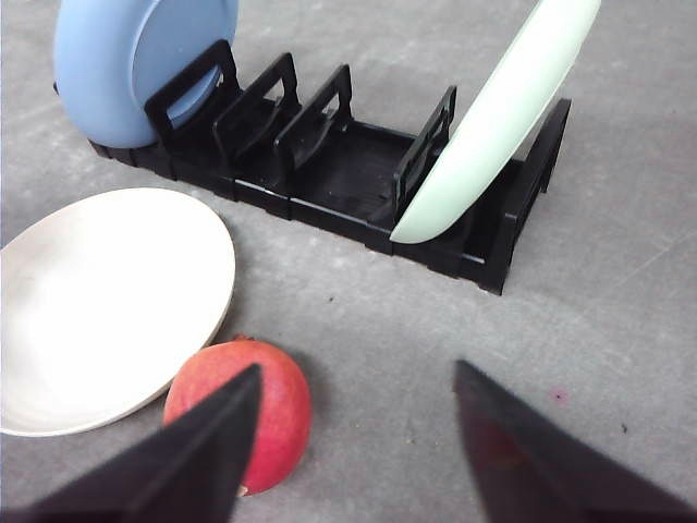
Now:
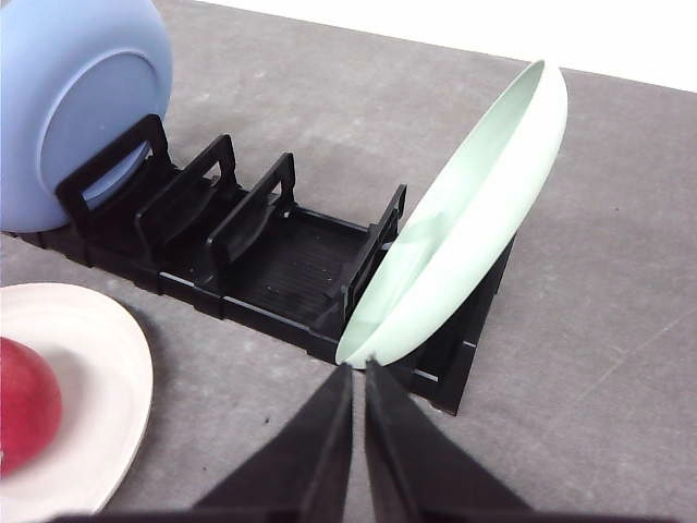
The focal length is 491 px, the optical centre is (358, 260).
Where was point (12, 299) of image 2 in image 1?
[114, 204]
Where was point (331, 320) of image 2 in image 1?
[386, 213]
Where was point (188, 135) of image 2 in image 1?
[253, 66]
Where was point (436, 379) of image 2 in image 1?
[482, 261]
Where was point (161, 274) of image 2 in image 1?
[236, 181]
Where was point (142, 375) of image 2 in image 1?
[224, 264]
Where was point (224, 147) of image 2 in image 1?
[286, 63]
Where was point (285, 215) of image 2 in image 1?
[343, 128]
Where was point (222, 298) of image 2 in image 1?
[290, 199]
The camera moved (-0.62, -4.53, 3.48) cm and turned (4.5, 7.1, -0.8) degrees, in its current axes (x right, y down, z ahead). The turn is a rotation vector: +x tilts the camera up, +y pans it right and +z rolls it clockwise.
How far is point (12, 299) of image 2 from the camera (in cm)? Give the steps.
Same point in image 1: (114, 204)
Lens distortion: small
Corrected for the turn = (114, 204) rotated by (-4.5, -7.1, 0.8) degrees = (35, 236)
Disparity in y = 236 − 299 = -63 px
Pixels from centre = 236 − 260 = -24 px
Depth = (focal length × move down − pixels from centre × move ahead) / disparity = (491 × (-4.53) − (-24) × 3.48) / (-63) = (-2224.23 − (-83.52)) / (-63) = -2140.71 / (-63) = 34.0 cm
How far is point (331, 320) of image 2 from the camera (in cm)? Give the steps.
Same point in image 1: (386, 213)
Lens distortion: small
Corrected for the turn = (386, 213) rotated by (-4.5, -7.1, 0.8) degrees = (325, 252)
Disparity in y = 252 − 320 = -68 px
Pixels from centre = 252 − 260 = -8 px
Depth = (focal length × move down − pixels from centre × move ahead) / disparity = (491 × (-4.53) − (-8) × 3.48) / (-68) = (-2224.23 − (-27.84)) / (-68) = -2196.39 / (-68) = 32.3 cm
